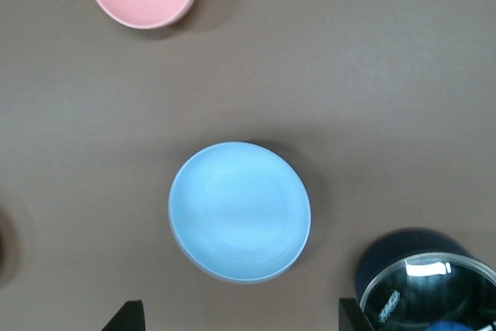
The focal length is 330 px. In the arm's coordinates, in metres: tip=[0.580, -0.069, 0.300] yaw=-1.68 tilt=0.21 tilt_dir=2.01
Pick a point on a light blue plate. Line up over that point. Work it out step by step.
Light blue plate: pixel (239, 209)
Going straight down, the gripper lands at: (292, 181)
Offset right in the picture ~ -0.075 m
Offset up in the picture ~ -0.046 m
Picture right, in the arm's axes = (cos(yaw), sin(yaw)) = (cos(-1.68), sin(-1.68)) = (-0.109, -0.994)
Picture up, in the arm's axes = (-sin(yaw), cos(yaw)) = (0.994, -0.109)
Move = offset right * picture right + offset up * picture up = -0.075 * (-0.109, -0.994) + (-0.046) * (0.994, -0.109) = (-0.038, 0.080) m
Goal = tip + move = (0.580, -0.069) + (-0.038, 0.080) = (0.542, 0.011) m
Distance to move = sqrt((-0.038)**2 + 0.080**2) = 0.089 m
Already lined up (within 0.02 m)? 0.089 >= 0.02, so no
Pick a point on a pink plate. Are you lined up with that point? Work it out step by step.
Pink plate: pixel (141, 3)
Going straight down, the gripper lands at: (292, 181)
Offset right in the picture ~ -0.198 m
Offset up in the picture ~ 0.231 m
Picture right, in the arm's axes = (cos(yaw), sin(yaw)) = (cos(-1.68), sin(-1.68)) = (-0.109, -0.994)
Picture up, in the arm's axes = (-sin(yaw), cos(yaw)) = (0.994, -0.109)
Move = offset right * picture right + offset up * picture up = -0.198 * (-0.109, -0.994) + 0.231 * (0.994, -0.109) = (0.251, 0.172) m
Goal = tip + move = (0.580, -0.069) + (0.251, 0.172) = (0.831, 0.103) m
Distance to move = sqrt(0.251**2 + 0.172**2) = 0.304 m
Lined up (within 0.02 m)? 0.304 >= 0.02, so no
